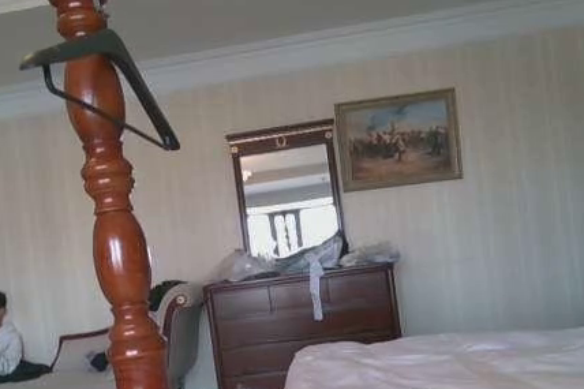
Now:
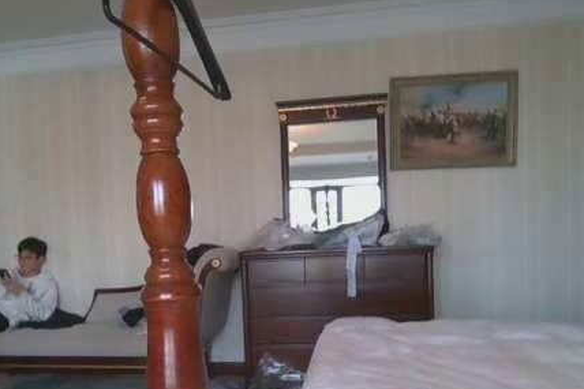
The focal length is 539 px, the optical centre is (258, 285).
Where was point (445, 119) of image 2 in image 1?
[391, 139]
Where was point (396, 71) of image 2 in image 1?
[340, 97]
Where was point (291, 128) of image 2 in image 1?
[243, 159]
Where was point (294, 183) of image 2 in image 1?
[251, 211]
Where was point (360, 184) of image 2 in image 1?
[317, 206]
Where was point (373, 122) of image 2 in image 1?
[322, 147]
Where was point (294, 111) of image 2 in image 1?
[244, 142]
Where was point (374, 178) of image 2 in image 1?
[329, 198]
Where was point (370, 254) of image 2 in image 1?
[332, 276]
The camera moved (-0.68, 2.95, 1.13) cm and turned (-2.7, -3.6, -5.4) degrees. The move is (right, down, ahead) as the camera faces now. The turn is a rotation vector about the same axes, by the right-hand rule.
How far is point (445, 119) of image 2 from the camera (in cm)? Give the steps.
Same point in image 1: (391, 139)
Lens distortion: small
Corrected for the turn = (391, 139) rotated by (2.7, 3.6, 5.4) degrees = (445, 124)
Disparity in y = 124 - 119 = 5 px, too small to triangulate
Estimated depth ≈ 356.1 cm
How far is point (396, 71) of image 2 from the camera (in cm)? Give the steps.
Same point in image 1: (340, 97)
Lens distortion: small
Corrected for the turn = (340, 97) rotated by (2.7, 3.6, 5.4) degrees = (396, 76)
Disparity in y = 76 - 71 = 5 px, too small to triangulate
Estimated depth ≈ 360.6 cm
